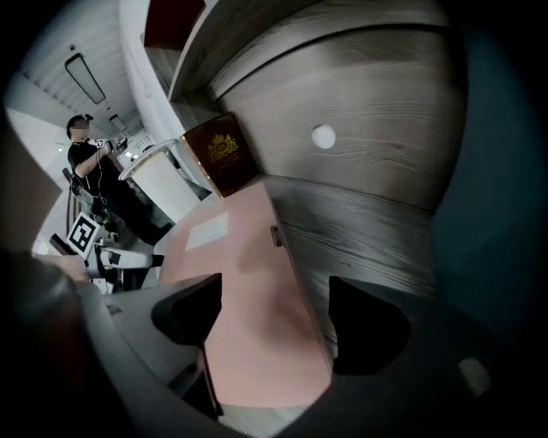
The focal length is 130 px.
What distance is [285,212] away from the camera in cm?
28.1

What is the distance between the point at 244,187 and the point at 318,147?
0.262 m

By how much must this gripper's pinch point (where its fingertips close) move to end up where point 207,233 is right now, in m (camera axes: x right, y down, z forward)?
(-0.087, -0.025, 0.065)

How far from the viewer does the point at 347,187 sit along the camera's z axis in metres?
0.263

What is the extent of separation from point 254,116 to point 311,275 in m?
0.372

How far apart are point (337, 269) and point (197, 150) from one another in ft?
1.331

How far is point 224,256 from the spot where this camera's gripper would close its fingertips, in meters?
0.070

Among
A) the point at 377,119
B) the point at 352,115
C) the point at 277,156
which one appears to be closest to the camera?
the point at 377,119

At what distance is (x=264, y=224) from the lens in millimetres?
177

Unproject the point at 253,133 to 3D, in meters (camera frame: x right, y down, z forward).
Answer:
(-0.058, -0.231, 0.335)

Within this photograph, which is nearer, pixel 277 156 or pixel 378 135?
pixel 378 135

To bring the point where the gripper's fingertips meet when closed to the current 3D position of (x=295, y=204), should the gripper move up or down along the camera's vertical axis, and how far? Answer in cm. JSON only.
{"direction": "up", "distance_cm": 7.3}

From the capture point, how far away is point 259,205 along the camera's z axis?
215 mm

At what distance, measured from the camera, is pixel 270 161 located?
37.9cm

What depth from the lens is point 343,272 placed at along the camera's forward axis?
16.0 centimetres

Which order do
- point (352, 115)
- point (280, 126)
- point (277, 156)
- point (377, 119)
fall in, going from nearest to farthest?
point (377, 119)
point (352, 115)
point (280, 126)
point (277, 156)

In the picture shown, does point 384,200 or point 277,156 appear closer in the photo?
point 384,200

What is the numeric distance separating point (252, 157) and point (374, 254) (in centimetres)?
42.5

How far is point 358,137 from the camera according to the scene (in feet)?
0.577

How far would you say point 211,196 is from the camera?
470 mm

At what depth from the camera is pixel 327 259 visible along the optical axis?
0.598ft

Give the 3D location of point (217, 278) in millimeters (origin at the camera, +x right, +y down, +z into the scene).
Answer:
(-40, 47, 83)

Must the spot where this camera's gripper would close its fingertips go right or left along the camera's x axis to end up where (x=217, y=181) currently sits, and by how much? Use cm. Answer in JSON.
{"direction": "left", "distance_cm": 16.2}

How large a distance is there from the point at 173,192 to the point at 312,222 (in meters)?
1.083

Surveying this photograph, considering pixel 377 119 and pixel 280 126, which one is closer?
pixel 377 119

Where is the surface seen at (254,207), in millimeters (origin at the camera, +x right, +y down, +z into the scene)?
(-31, -11, 215)

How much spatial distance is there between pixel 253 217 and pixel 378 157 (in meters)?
0.233
